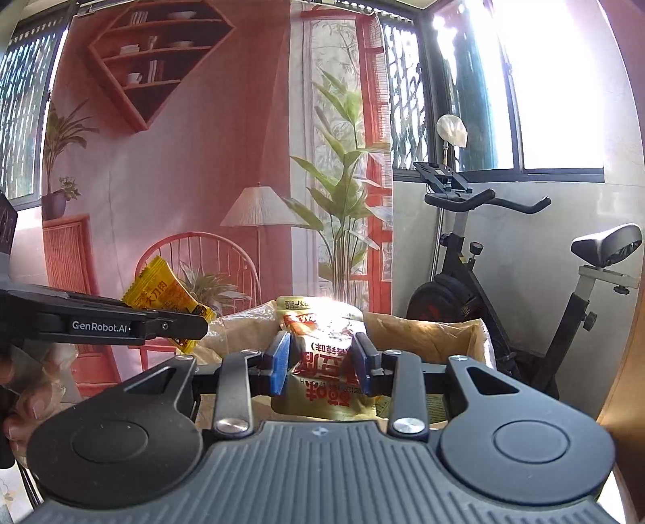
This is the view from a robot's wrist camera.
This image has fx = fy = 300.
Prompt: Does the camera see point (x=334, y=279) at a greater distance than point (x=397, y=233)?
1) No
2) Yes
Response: 1)

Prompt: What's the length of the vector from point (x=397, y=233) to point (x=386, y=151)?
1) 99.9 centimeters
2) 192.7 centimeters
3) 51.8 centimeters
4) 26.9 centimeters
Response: 3)

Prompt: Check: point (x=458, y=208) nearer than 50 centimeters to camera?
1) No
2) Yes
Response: 1)

